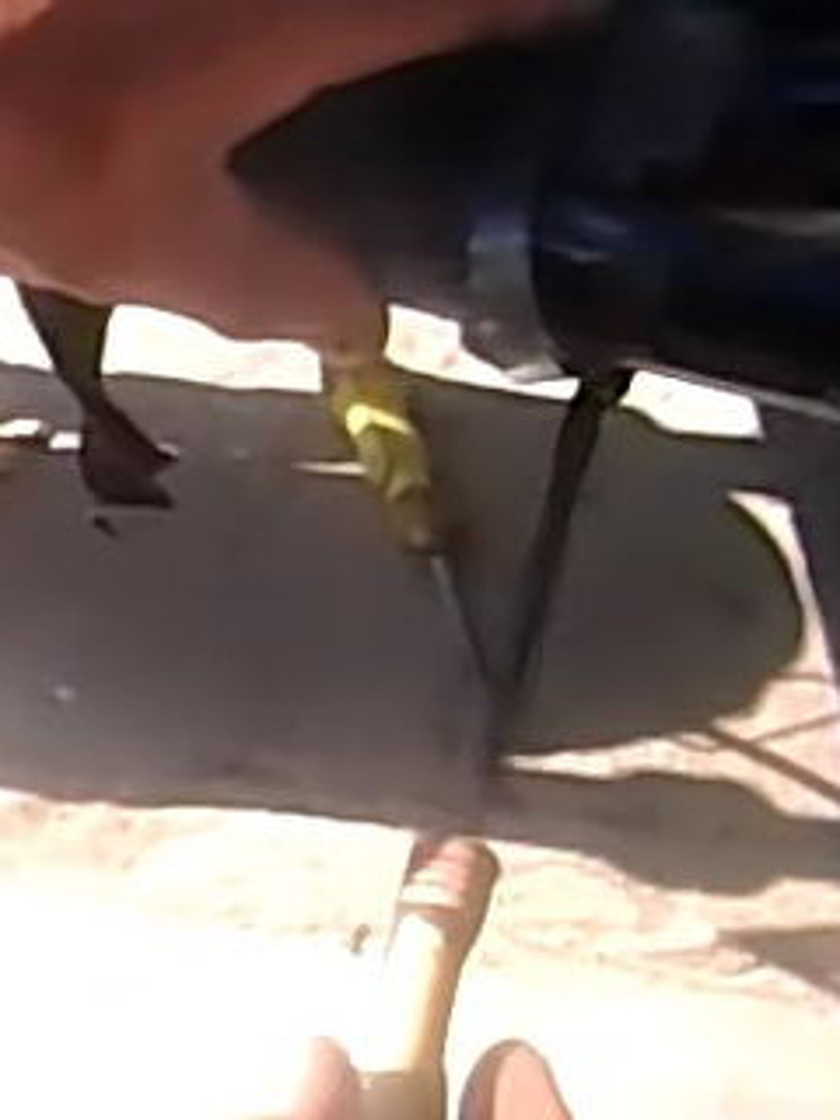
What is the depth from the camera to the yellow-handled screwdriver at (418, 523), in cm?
82.1
